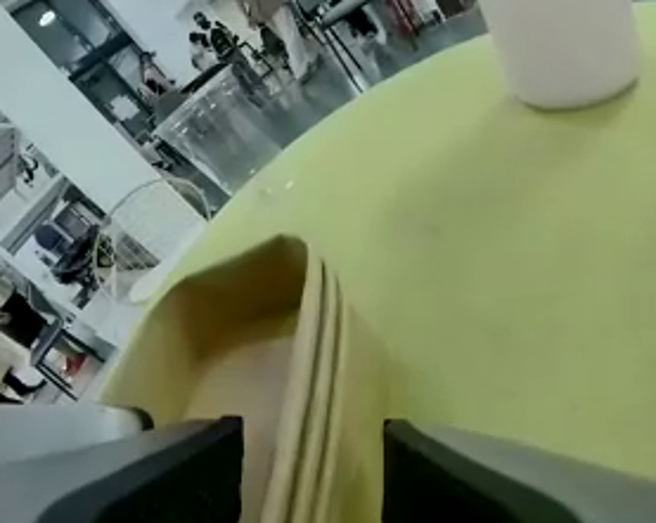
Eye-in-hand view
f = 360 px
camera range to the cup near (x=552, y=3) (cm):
13.1
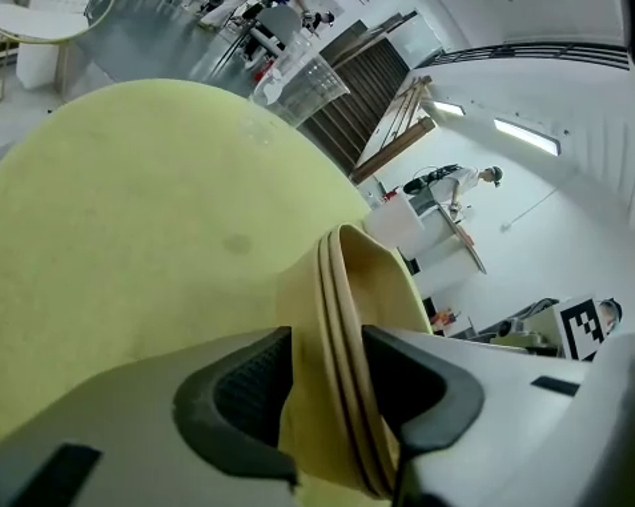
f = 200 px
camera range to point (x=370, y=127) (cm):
276.6
